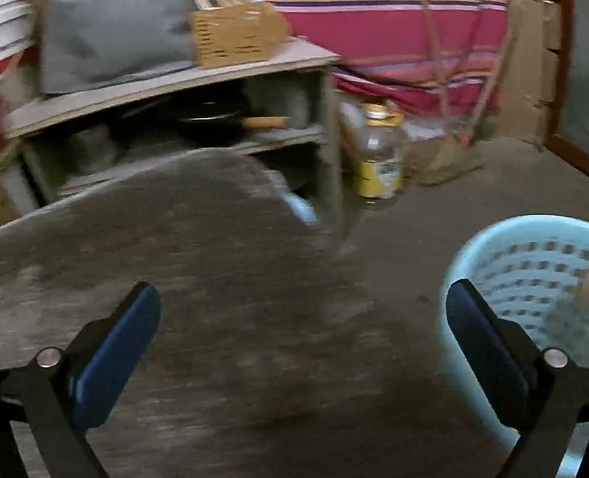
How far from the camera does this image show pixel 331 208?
0.970m

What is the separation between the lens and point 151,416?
7.70 inches

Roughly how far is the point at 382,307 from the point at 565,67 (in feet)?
5.113

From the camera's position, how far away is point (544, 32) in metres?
1.063

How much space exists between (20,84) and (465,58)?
1.621 meters

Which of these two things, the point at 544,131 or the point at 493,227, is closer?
the point at 493,227

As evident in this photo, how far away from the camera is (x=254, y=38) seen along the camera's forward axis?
0.656 m

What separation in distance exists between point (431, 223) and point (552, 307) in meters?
0.783

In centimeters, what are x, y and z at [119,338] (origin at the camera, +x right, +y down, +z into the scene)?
(-4.7, 2.9, 8.5)

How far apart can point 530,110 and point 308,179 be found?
3.876ft

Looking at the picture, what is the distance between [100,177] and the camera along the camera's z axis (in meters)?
0.785

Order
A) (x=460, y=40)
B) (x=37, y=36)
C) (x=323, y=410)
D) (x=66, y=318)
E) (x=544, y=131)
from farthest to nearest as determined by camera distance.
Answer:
(x=544, y=131) > (x=460, y=40) > (x=37, y=36) > (x=66, y=318) > (x=323, y=410)

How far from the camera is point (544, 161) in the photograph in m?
1.281

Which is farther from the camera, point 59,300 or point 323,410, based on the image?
point 59,300

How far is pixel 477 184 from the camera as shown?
120.8 centimetres

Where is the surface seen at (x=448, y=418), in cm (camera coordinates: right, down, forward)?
(8.7, 10.7, 17.1)

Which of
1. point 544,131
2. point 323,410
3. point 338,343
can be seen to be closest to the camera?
point 323,410

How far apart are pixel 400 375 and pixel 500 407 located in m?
0.137

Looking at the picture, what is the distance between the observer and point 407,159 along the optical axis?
1.290 meters

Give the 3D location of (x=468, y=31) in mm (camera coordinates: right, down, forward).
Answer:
(714, -819, 1116)

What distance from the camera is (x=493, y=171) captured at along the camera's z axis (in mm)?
1257

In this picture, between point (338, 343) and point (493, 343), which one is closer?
point (493, 343)

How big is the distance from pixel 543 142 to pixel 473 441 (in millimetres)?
1707
